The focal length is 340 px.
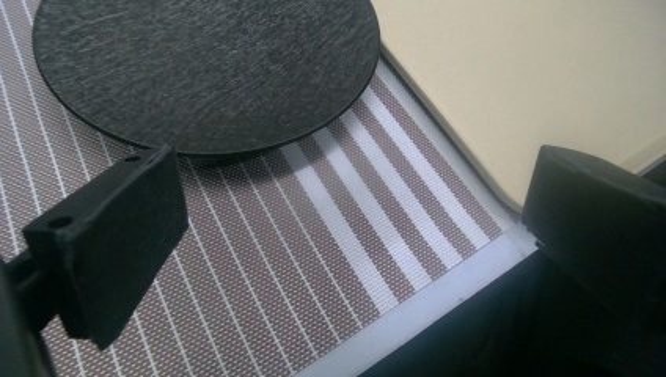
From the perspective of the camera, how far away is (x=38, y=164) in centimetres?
18.0

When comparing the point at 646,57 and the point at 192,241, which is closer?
the point at 192,241

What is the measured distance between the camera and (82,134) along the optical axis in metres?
0.191

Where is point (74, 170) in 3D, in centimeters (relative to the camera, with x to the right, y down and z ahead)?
(-13.9, -1.0, 18.1)

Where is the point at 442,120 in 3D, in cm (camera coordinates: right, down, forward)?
(7.1, -4.5, 22.1)

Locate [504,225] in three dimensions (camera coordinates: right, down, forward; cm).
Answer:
(10.2, 2.2, 20.2)

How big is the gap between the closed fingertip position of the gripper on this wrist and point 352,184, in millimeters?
93

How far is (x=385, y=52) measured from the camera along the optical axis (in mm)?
245

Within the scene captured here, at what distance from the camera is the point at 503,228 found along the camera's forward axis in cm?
20.1

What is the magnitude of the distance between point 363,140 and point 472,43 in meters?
0.129

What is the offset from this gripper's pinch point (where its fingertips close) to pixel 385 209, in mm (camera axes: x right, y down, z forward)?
(25, 17, 88)

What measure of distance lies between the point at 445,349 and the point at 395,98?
0.514 feet

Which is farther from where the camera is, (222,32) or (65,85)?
(222,32)

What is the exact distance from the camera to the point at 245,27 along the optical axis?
23.2 cm

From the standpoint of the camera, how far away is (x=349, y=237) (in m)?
0.186

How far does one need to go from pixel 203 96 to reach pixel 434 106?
0.144m

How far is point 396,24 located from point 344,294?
0.676 feet

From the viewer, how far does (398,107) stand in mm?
231

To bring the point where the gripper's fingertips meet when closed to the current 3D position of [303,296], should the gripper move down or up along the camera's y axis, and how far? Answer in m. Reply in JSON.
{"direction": "down", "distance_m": 0.058}

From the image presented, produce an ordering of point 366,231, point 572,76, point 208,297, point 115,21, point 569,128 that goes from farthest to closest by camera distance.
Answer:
point 572,76
point 569,128
point 115,21
point 366,231
point 208,297

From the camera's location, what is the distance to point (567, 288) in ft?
0.626

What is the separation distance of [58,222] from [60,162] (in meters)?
0.164

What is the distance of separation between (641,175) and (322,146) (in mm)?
207

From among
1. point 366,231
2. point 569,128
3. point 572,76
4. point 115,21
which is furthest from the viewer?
point 572,76

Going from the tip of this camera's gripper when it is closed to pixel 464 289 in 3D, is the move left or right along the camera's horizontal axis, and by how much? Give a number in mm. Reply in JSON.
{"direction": "right", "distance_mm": 66}

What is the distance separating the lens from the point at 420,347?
0.545 feet

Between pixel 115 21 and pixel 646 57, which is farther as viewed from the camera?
pixel 646 57
